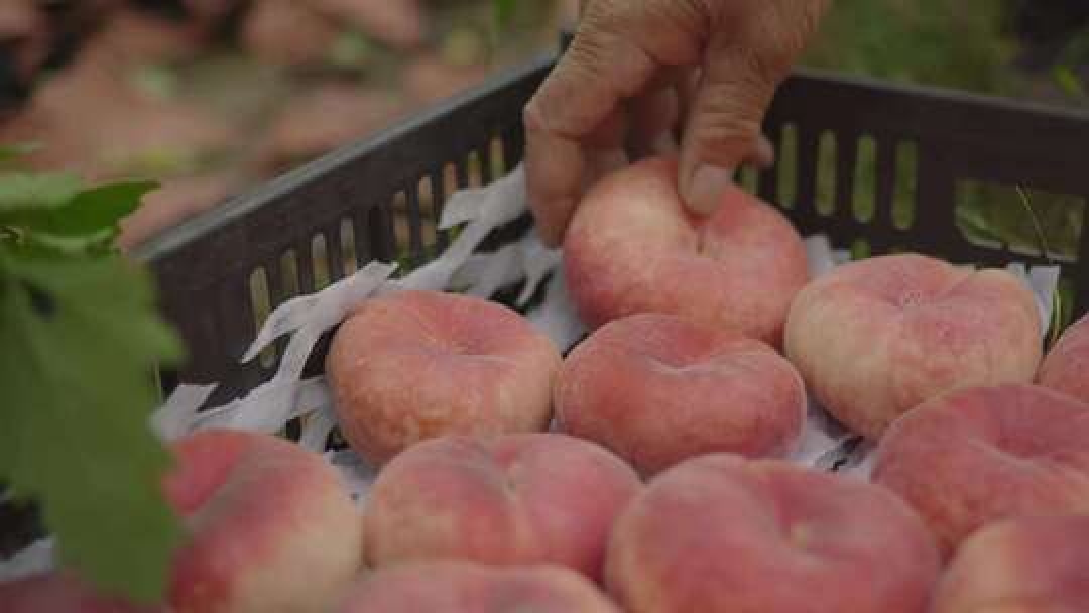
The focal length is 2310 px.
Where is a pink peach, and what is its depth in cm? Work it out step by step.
Pixel: (499, 503)
Edges: (366, 511), (638, 488)
Span in pixels = √((638 - 366)² + (511 - 488)²) = 273 px
True span ≈ 6.8 cm
Distance = focal length × true span / span in pixels = 2310 × 6.8 / 273 = 57.5 cm
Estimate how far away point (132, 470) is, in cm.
50.8
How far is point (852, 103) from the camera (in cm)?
77.9
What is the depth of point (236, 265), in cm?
65.9
